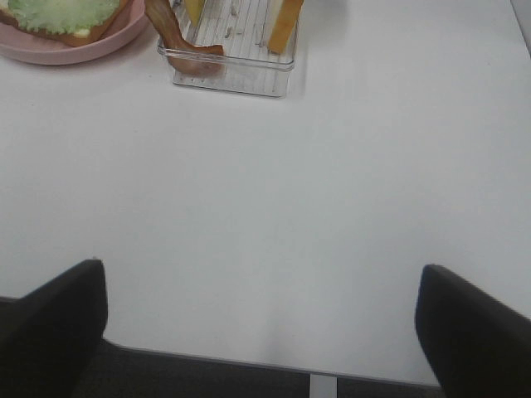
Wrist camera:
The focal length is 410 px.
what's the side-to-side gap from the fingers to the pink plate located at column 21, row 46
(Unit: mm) left: 247 millimeters
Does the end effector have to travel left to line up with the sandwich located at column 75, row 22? yes
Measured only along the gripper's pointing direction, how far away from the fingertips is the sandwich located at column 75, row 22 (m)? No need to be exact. 0.36 meters
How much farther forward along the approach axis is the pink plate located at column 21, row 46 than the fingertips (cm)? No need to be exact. 36 centimeters
